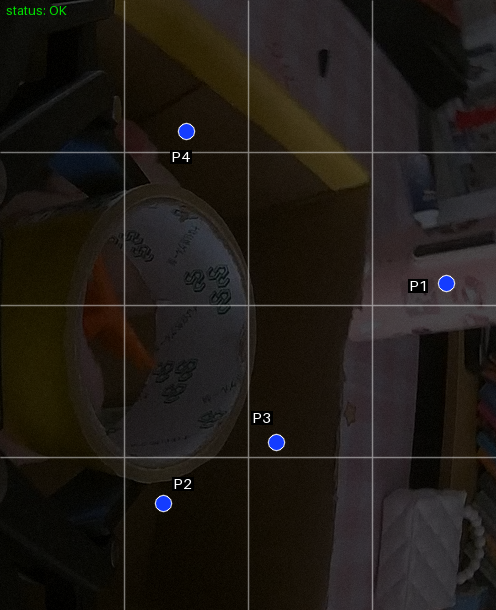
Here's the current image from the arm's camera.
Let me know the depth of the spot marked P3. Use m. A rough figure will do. 0.22 metres
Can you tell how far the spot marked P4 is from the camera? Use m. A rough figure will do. 0.23 metres
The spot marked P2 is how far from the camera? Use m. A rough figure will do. 0.26 metres
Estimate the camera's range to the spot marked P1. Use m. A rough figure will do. 0.34 metres
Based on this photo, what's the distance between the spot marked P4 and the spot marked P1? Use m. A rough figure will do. 0.21 metres
